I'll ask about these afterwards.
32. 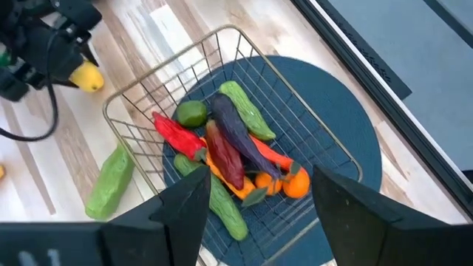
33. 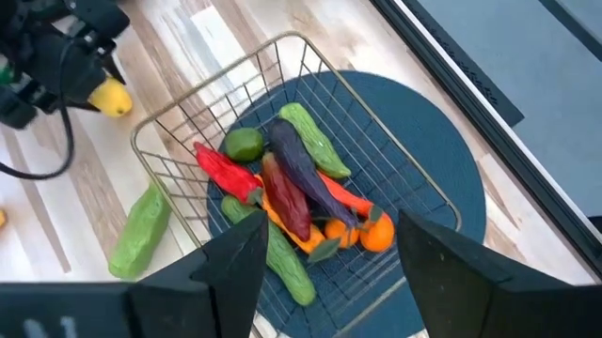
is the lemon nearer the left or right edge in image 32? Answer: left
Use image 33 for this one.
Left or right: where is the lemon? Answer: left
